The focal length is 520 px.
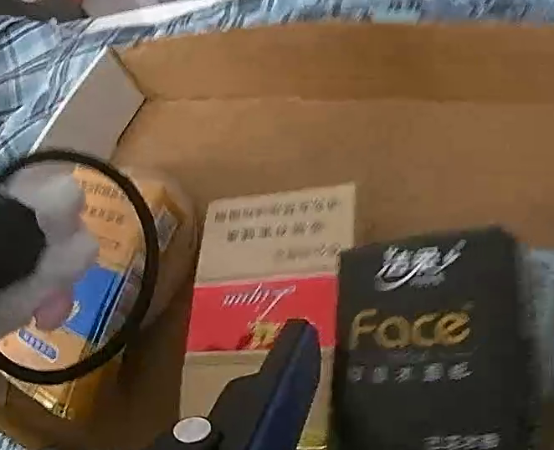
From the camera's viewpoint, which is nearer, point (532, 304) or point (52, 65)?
point (532, 304)

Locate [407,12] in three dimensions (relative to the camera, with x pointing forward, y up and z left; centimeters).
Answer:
(23.1, 10.4, -6.0)

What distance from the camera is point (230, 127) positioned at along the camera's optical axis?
0.784ft

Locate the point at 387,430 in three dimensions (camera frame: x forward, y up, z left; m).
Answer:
(0.105, -0.045, -0.022)

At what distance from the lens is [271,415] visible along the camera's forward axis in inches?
3.47

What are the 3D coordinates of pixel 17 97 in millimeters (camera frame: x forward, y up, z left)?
(353, 90, 206)

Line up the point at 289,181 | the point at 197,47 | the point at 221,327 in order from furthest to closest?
the point at 197,47, the point at 289,181, the point at 221,327

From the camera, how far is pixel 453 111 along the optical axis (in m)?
0.199

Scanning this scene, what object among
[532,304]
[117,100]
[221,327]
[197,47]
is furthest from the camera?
[117,100]

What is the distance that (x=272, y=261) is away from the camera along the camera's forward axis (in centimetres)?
16.5

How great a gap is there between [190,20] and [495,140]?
210 millimetres

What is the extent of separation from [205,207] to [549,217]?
0.449 feet

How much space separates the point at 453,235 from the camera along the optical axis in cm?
12.3

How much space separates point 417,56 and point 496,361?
0.134 metres

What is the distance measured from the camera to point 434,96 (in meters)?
0.203

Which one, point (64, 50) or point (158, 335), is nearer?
point (158, 335)

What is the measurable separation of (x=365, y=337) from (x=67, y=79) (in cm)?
29.7

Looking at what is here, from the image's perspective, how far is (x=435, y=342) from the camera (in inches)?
4.31

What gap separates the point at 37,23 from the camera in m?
0.376

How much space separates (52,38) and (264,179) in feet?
0.900

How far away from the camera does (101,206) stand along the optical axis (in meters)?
0.183

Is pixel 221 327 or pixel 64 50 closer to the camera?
pixel 221 327

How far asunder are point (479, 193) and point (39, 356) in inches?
6.64
